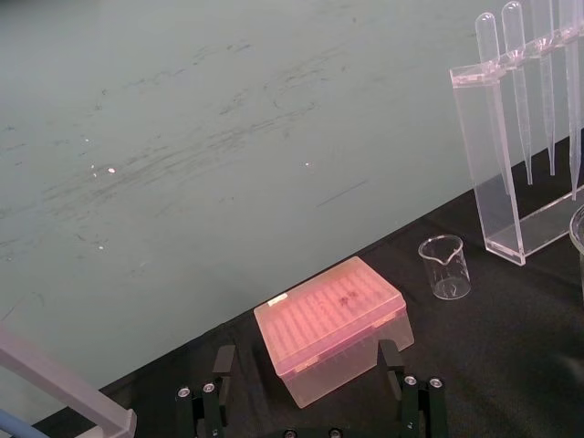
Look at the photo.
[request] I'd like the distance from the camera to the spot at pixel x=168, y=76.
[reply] Roughly 56cm.
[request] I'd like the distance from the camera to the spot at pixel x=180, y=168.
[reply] Roughly 60cm.
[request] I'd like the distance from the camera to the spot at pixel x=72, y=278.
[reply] Roughly 61cm.
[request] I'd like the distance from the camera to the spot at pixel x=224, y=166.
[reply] Roughly 63cm.
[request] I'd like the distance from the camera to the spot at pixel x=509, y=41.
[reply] Roughly 29cm.
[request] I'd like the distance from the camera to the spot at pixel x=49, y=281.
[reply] Roughly 60cm.
